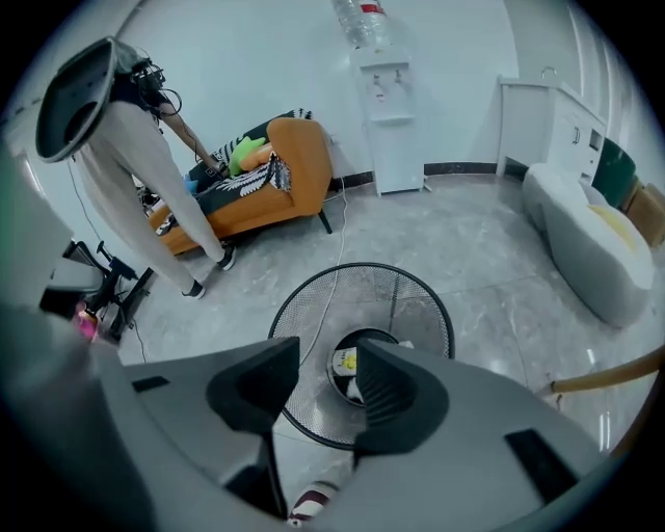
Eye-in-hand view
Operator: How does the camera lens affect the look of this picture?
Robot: It looks like a wide fisheye view, with curved lines and dark corners.
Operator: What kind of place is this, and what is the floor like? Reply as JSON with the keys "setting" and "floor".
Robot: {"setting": "indoor room with a sofa and a water dispenser", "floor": "shiny grey tiles"}
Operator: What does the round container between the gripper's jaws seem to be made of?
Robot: Black mesh, probably metal
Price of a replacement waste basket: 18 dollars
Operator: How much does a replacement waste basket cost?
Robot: A replacement waste basket costs 18 dollars.
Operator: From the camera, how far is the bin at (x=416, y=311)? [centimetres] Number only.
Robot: 41.4
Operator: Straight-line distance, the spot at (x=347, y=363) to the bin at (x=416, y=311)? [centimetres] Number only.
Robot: 25.5
